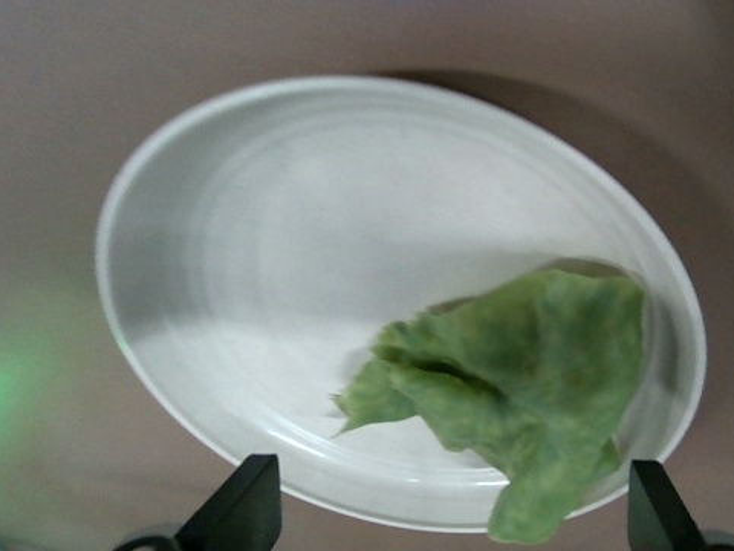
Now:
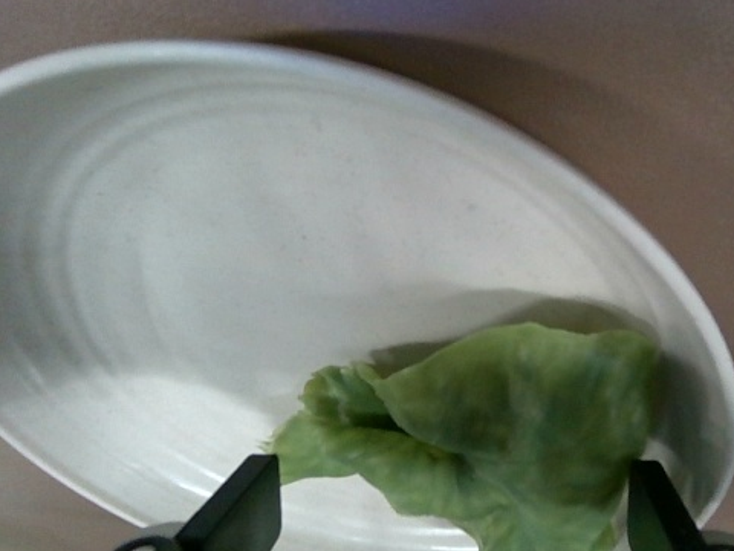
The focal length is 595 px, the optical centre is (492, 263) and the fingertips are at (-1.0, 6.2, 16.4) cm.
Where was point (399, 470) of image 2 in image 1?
[452, 398]
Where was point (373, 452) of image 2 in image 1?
[431, 384]
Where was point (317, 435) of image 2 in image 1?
[386, 375]
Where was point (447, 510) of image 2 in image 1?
[488, 431]
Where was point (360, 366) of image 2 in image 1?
[421, 317]
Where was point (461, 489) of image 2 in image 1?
[499, 413]
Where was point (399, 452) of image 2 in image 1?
[451, 385]
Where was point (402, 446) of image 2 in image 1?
[452, 382]
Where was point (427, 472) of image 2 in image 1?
[473, 400]
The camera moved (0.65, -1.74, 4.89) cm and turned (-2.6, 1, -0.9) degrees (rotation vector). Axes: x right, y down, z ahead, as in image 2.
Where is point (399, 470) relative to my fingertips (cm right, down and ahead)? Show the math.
Match in image 1: (452, 398)
Lens distortion: small
With the camera's turn undone = (452, 398) rotated by (2.6, -1, 0.9) degrees = (440, 369)
Parallax in y = 369 − 470 = -101 px
Pixels from centre = 369 − 263 = 106 px
Depth = (focal length × move down − pixels from centre × move ahead) ÷ parallax = (595 × (-1.74) − 106 × 4.89) ÷ (-101) = (-1035.3 − 518.34) ÷ (-101) = -1553.64 ÷ (-101) = 15.4 cm
Right of the camera = (x − centre x) × depth ÷ focal length = (399 − 492) × 15.4 ÷ 595 = -2.4 cm
Down from the camera = (y − centre y) × depth ÷ focal length = (470 − 263) × 15.4 ÷ 595 = 5.4 cm
From the fingertips = (right, down, depth) − fingertips = (-2.4, 5.4, 15.4) − (-1.0, 6.2, 16.4) = (-1.4, -0.8, -1.0) cm
Between the fingers? yes
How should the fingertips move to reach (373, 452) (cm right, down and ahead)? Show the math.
Match in image 1: (431, 384)
Lens distortion: small
With the camera's turn undone = (431, 384) rotated by (2.6, -1, 0.9) degrees = (419, 355)
Parallax in y = 355 − 452 = -97 px
Pixels from centre = 355 − 263 = 92 px
Depth = (focal length × move down − pixels from centre × move ahead) ÷ parallax = (595 × (-1.74) − 92 × 4.89) ÷ (-97) = (-1035.3 − 449.88) ÷ (-97) = -1485.18 ÷ (-97) = 15.3 cm
Right of the camera = (x − centre x) × depth ÷ focal length = (373 − 492) × 15.3 ÷ 595 = -3.1 cm
Down from the camera = (y − centre y) × depth ÷ focal length = (452 − 263) × 15.3 ÷ 595 = 4.9 cm
From the fingertips = (right, down, depth) − fingertips = (-3.1, 4.9, 15.3) − (-1.0, 6.2, 16.4) = (-2.1, -1.3, -1.1) cm
Between the fingers? maybe
